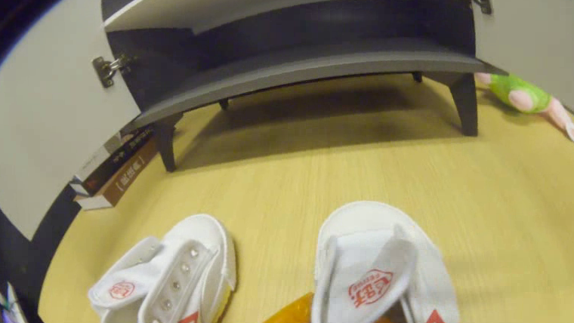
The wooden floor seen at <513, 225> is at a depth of 5.4 in.
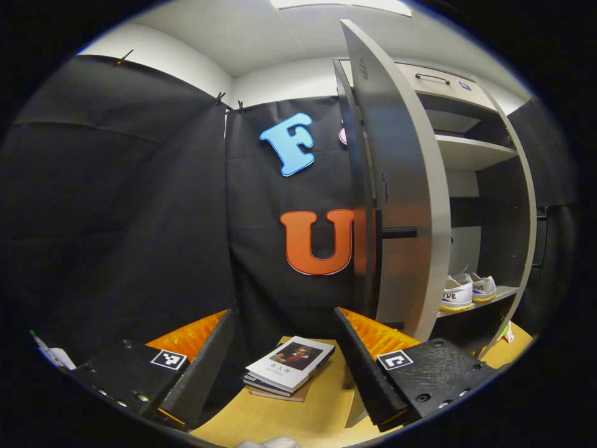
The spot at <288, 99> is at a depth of 38.2 in.
